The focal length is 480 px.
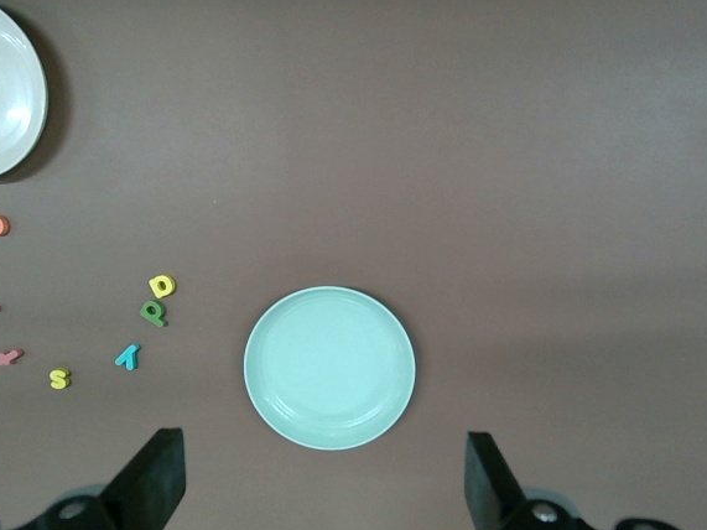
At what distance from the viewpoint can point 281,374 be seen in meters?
0.576

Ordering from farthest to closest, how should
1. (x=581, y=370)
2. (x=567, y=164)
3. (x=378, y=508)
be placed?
(x=378, y=508) > (x=581, y=370) > (x=567, y=164)

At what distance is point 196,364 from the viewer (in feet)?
1.928

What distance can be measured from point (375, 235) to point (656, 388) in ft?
1.244

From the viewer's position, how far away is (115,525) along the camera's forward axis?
0.110m

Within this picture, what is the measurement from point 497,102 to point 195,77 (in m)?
0.335

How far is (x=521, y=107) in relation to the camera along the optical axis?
51.8 centimetres

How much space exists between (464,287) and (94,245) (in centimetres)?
44.0

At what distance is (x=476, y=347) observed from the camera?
562mm

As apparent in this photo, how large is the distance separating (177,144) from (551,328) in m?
0.481

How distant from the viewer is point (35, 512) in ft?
2.085

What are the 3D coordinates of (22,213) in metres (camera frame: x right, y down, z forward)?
(-0.394, -0.061, 0.572)

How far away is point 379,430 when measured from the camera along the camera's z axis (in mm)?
563

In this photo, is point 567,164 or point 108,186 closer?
point 567,164

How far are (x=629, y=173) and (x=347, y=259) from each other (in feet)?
1.076

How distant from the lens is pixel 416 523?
23.73 inches

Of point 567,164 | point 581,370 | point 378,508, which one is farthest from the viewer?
point 378,508

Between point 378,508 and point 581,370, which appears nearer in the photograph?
point 581,370

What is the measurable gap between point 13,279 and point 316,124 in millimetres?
416

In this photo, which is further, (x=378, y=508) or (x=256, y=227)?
(x=378, y=508)

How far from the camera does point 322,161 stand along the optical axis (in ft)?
1.773

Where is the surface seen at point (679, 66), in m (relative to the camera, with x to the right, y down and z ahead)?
(0.348, -0.212, 0.502)

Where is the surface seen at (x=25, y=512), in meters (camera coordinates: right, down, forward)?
(-0.436, 0.329, 0.636)
